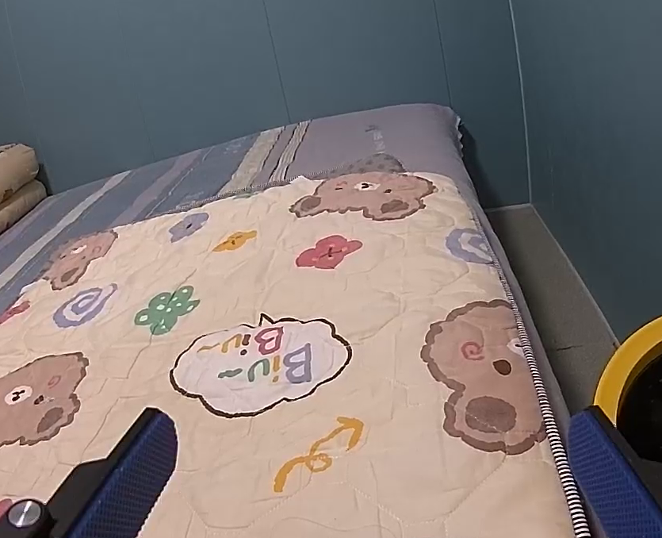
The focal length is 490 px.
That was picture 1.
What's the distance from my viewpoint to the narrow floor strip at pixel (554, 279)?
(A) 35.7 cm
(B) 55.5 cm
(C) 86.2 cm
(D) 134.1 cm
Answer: (D) 134.1 cm
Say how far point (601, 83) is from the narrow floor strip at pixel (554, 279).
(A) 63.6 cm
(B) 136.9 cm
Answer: (A) 63.6 cm
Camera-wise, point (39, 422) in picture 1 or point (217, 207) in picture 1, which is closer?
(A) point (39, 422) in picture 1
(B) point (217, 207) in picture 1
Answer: (A) point (39, 422) in picture 1
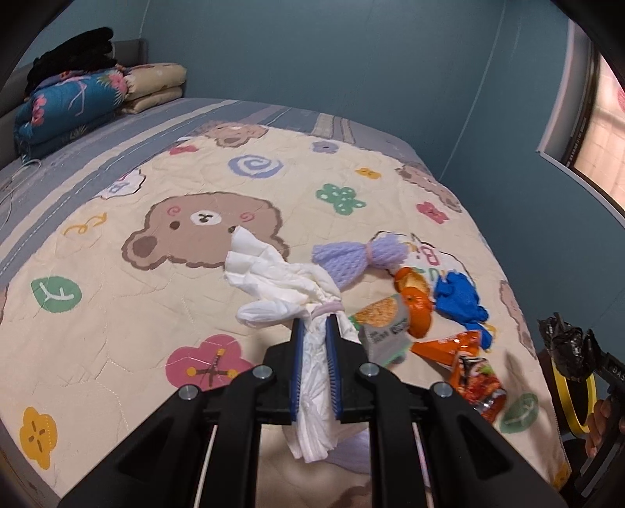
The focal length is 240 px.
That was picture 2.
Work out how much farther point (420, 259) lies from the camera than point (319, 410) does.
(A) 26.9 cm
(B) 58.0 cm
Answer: (A) 26.9 cm
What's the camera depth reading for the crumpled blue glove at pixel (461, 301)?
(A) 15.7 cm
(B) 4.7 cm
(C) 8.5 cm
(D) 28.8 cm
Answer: (D) 28.8 cm
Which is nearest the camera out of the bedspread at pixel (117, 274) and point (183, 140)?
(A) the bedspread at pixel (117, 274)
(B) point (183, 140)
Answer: (A) the bedspread at pixel (117, 274)
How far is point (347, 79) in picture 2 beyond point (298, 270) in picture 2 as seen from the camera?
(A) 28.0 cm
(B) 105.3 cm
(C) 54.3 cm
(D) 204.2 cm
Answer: (B) 105.3 cm
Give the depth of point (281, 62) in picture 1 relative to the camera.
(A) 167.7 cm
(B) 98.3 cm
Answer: (A) 167.7 cm
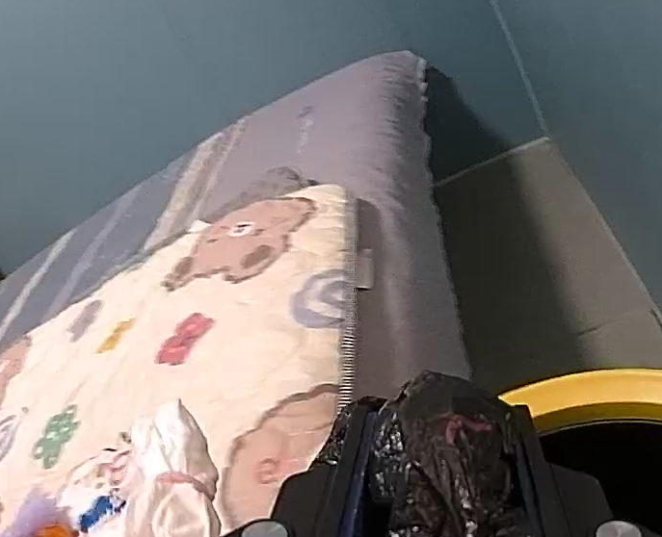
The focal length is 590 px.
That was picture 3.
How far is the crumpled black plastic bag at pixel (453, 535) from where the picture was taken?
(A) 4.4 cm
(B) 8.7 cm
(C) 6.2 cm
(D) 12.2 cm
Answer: (B) 8.7 cm
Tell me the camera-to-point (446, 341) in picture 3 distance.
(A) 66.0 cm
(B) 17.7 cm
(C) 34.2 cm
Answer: (A) 66.0 cm
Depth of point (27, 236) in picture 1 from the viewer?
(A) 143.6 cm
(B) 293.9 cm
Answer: (A) 143.6 cm
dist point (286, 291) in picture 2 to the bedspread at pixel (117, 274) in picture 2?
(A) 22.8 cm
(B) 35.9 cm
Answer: (A) 22.8 cm
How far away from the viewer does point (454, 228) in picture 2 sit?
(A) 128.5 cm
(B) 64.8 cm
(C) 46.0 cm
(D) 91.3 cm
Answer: (C) 46.0 cm
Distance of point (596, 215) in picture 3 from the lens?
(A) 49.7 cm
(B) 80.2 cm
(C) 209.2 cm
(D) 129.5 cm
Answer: (D) 129.5 cm
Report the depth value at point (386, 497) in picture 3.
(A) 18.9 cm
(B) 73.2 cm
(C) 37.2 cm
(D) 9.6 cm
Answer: (D) 9.6 cm
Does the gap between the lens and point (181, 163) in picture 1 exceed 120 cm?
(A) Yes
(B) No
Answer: (A) Yes
